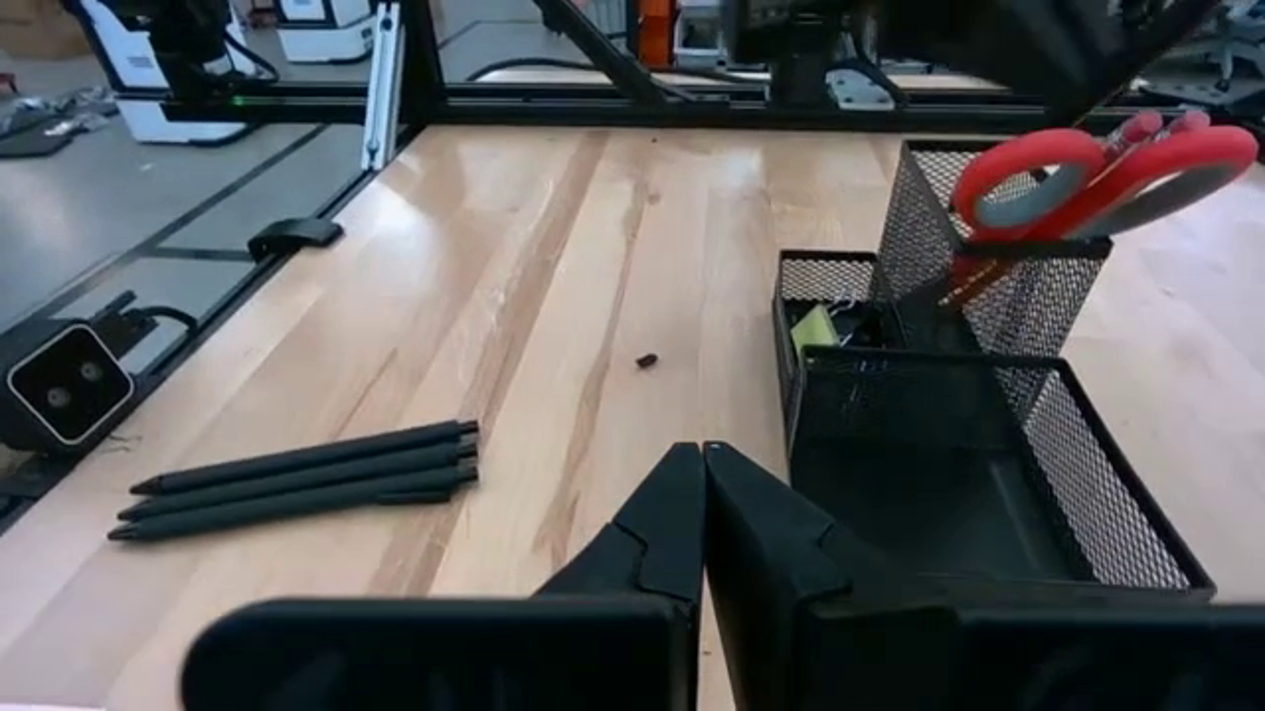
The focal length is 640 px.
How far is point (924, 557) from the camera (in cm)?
23.6
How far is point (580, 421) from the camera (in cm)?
29.8
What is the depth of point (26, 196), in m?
2.36
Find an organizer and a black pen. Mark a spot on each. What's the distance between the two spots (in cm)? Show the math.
Organizer: pixel (977, 476), depth ≈ 26.5 cm
Black pen: pixel (410, 486), depth ≈ 26.5 cm
Offset across the image ≈ 23.6 cm
Depth offset = 26.5 − 26.5 = 0.0 cm
Straight-line distance = √(offset across the image² + depth offset²) = √(23.6² + 0.0²) = 23.6 cm
